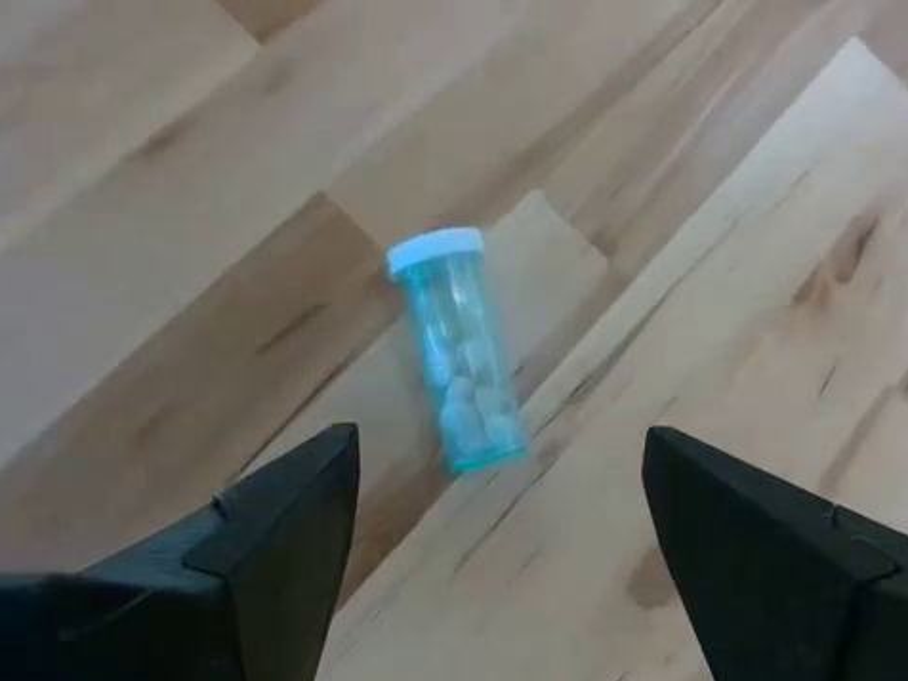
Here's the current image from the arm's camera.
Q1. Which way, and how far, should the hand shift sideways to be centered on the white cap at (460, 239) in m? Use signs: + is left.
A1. 0.010

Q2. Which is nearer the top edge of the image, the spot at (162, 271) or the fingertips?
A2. the spot at (162, 271)

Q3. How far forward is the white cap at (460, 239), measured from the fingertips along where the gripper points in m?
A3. 0.069

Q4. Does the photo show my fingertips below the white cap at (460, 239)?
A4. yes

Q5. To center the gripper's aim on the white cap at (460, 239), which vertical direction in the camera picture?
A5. up

